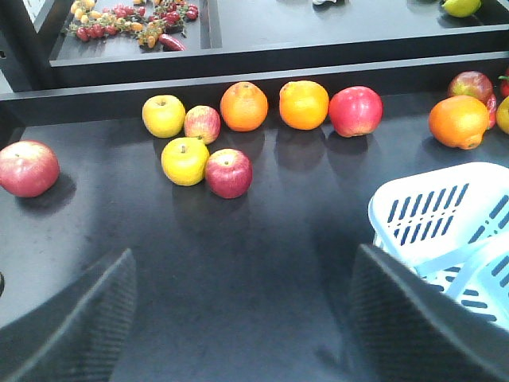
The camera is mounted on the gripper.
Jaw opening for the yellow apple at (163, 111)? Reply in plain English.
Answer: Measured across, the yellow apple at (163, 111) comes to 3.0 in.
